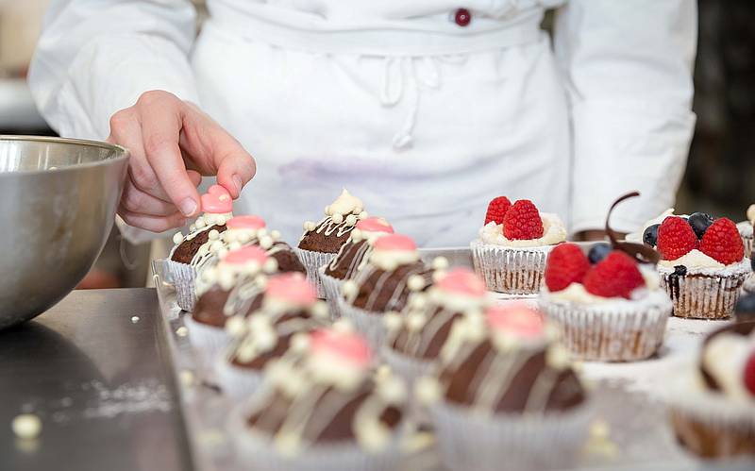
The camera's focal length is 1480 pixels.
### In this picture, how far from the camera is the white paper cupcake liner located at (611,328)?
79.7 cm.

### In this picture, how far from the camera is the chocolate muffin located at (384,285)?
78.8 cm.

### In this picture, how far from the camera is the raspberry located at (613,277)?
79.9 cm.

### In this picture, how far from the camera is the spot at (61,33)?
111.8 cm.

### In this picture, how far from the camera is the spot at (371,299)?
78.6 cm.

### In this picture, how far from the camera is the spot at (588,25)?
115.0 cm.

